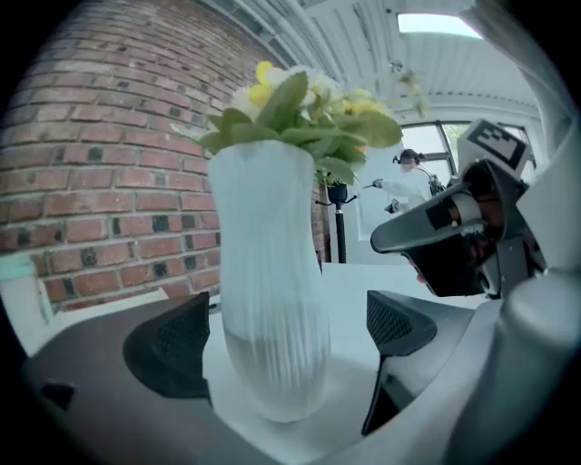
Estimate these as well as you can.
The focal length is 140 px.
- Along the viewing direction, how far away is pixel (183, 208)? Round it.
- Approximately 34 cm.
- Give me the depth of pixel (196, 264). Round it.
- Close to 36 cm.
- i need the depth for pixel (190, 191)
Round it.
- I'd estimate 35 cm.
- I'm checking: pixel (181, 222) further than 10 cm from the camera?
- yes
